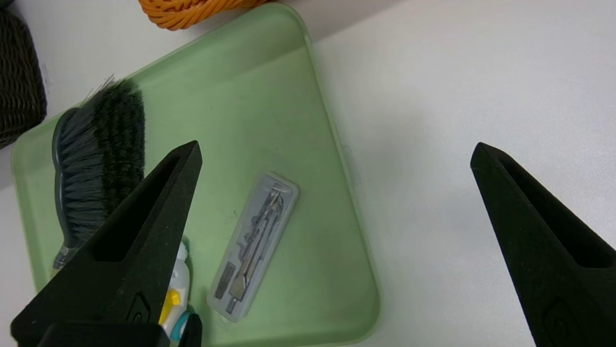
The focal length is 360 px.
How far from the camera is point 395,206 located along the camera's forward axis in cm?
25.7

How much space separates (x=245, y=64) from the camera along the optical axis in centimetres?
29.9

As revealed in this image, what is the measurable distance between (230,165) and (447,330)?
20.8 centimetres

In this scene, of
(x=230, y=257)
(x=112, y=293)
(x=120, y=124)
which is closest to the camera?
(x=112, y=293)

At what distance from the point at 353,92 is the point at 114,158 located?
0.21 meters

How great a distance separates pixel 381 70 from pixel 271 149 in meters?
0.10

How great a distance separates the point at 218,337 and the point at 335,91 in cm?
23.4

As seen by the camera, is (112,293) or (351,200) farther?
(351,200)

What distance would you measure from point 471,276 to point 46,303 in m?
0.24

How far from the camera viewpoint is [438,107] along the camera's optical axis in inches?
9.68

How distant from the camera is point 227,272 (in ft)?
0.96

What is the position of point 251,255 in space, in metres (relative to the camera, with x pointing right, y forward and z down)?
(-0.046, 0.285, 0.066)

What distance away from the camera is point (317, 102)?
0.28 m

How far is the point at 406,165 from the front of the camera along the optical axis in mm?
254

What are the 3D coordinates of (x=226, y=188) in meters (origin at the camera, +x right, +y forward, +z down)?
(-0.071, 0.307, 0.013)

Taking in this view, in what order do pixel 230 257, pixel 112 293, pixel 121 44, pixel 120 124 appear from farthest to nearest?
pixel 121 44, pixel 120 124, pixel 230 257, pixel 112 293

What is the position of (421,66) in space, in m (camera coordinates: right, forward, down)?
(0.080, 0.250, -0.075)

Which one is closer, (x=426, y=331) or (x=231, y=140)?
(x=426, y=331)

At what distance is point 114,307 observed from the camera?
0.06 meters

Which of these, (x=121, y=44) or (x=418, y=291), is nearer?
(x=418, y=291)

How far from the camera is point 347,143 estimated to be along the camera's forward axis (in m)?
0.27

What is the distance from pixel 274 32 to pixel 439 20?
0.13 meters

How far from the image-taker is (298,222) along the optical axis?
28.2cm
